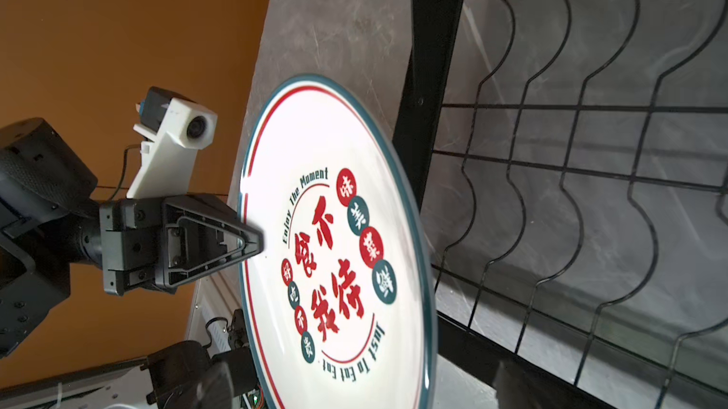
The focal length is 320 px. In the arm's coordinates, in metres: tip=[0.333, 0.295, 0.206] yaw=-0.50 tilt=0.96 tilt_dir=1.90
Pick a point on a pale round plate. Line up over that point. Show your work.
Pale round plate: pixel (337, 284)
Going straight down, the gripper lands at: (417, 355)
Gap right in the image ≈ -0.067 m
Gap up in the image ≈ 0.016 m
Image right, in the arm's axes = (cos(yaw), sin(yaw)) = (cos(-0.50), sin(-0.50)) = (0.878, -0.479)
Image up, in the arm's axes = (-sin(yaw), cos(yaw)) = (0.479, 0.878)
Move = gap right × image right + gap up × image up = -0.067 × (0.878, -0.479) + 0.016 × (0.479, 0.878) = (-0.051, 0.046) m
New position = tip + move = (0.333, 0.295) + (-0.051, 0.046) = (0.282, 0.341) m
Length of the move = √((-0.051)² + 0.046²) = 0.069 m
Lined up before moving (within 0.02 m)? 0.069 ≥ 0.02, so no
